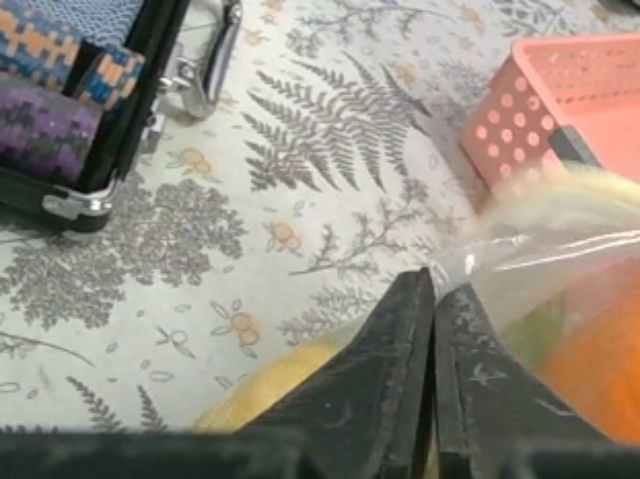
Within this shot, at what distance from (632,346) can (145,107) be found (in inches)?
10.19

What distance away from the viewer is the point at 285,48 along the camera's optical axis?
54.7cm

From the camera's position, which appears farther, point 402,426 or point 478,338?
point 478,338

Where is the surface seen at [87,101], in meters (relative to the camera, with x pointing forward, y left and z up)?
(0.413, 0.103, 0.063)

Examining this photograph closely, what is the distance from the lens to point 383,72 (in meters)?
0.576

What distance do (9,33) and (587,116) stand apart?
41.6 cm

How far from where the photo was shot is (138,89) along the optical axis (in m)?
0.420

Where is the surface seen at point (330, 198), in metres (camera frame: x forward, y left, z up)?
(0.490, -0.007, 0.023)

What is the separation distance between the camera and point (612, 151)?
63.5cm

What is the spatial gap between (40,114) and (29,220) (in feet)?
0.164

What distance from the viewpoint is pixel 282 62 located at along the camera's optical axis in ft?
1.763

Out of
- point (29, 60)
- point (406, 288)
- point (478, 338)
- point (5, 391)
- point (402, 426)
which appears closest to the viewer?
point (402, 426)

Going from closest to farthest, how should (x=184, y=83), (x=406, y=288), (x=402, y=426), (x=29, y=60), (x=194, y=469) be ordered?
1. (x=194, y=469)
2. (x=402, y=426)
3. (x=406, y=288)
4. (x=29, y=60)
5. (x=184, y=83)

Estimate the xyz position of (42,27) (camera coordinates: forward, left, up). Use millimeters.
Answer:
(406, 121, 95)

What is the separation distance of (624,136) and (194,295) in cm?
39.0

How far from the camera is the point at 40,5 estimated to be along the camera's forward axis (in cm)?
44.1

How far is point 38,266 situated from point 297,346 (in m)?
0.119

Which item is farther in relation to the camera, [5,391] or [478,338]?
[5,391]

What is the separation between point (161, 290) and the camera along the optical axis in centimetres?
41.3

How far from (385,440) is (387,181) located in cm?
44.1

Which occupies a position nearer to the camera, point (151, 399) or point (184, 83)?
point (151, 399)

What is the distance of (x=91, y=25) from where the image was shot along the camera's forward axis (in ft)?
1.469

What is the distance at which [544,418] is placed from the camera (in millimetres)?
86
